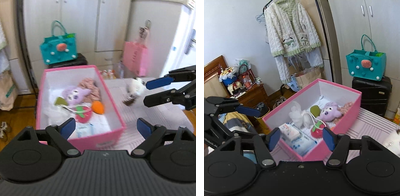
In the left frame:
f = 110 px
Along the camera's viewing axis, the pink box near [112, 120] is 12.8 inches out.
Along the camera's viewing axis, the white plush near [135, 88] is 17.6 inches out.
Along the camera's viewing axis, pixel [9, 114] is 42.8 inches out.
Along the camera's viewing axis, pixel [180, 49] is 23.7 inches out.
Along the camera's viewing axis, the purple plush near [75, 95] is 15.9 inches out.
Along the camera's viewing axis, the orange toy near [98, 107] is 15.5 inches out.
